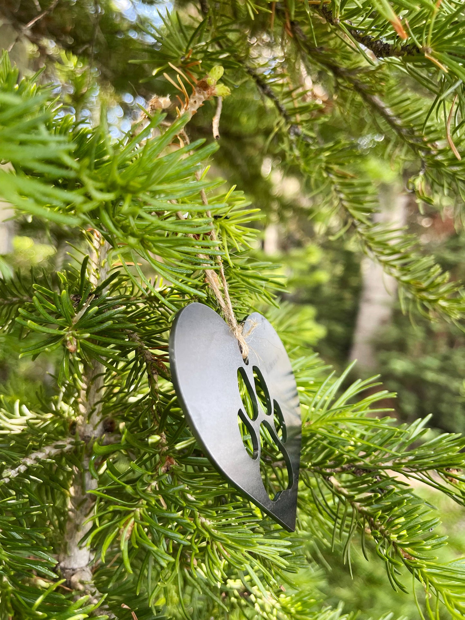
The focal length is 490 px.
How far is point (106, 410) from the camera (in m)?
0.222
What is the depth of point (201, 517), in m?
0.173
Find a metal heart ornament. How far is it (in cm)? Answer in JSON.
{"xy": [223, 402], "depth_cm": 16.7}
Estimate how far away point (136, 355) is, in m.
0.199
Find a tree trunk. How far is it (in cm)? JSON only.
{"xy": [377, 286], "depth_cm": 214.9}
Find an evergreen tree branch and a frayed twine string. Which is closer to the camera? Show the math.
Evergreen tree branch: pixel (82, 474), depth ~ 21.2 cm
Frayed twine string: pixel (215, 279), depth ~ 18.7 cm
Compare the depths: 18.7 < 21.2
Closer to the camera: frayed twine string
